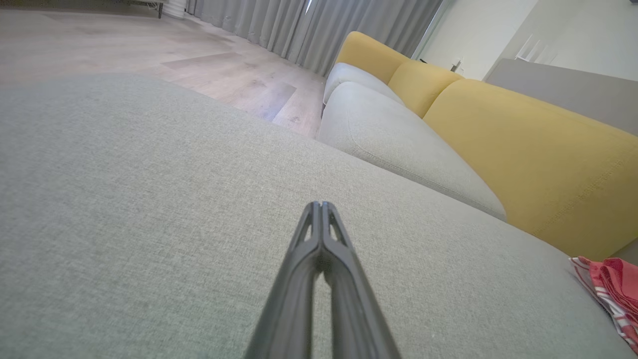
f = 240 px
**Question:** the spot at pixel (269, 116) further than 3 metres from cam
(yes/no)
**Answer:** no

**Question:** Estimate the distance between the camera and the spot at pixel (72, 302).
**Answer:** 0.11 metres

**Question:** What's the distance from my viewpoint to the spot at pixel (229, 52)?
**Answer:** 2.24 metres

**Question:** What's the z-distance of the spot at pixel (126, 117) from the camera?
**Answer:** 0.24 metres

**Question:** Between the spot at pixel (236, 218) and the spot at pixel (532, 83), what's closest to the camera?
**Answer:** the spot at pixel (236, 218)

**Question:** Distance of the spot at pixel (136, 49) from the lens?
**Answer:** 1.39 metres

